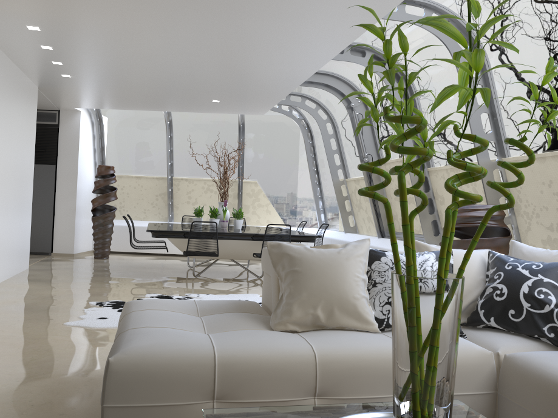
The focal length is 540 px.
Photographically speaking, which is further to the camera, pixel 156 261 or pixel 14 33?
pixel 156 261

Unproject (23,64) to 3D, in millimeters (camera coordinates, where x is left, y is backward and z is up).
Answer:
(3408, -7118, 1934)

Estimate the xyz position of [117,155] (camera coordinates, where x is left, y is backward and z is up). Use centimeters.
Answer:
(355, -1177, 119)

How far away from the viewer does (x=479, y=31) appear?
1.57 meters

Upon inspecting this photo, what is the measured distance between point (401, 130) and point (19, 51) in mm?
6225

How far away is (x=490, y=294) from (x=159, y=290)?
15.8 ft

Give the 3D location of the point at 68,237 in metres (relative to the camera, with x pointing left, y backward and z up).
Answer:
(4.17, -10.65, -0.57)

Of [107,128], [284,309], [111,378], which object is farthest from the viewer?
[107,128]

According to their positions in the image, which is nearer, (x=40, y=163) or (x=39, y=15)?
(x=39, y=15)

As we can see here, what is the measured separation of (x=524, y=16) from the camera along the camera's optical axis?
4.76 m

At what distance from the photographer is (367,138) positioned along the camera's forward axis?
8.43m

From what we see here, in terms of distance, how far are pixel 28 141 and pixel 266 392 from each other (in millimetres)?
7125

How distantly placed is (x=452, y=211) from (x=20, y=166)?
7.59 m

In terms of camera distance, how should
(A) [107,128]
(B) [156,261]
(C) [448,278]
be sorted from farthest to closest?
(A) [107,128] → (B) [156,261] → (C) [448,278]

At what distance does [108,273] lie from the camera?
840 cm

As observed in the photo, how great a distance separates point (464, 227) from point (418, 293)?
153 inches

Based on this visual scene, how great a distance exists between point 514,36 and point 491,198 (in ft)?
5.22

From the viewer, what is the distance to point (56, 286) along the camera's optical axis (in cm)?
688

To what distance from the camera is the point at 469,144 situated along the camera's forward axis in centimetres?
613

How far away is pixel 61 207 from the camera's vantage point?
10662 millimetres

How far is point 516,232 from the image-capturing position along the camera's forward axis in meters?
5.63

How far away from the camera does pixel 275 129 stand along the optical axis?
11491 mm

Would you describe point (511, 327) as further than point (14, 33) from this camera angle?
No
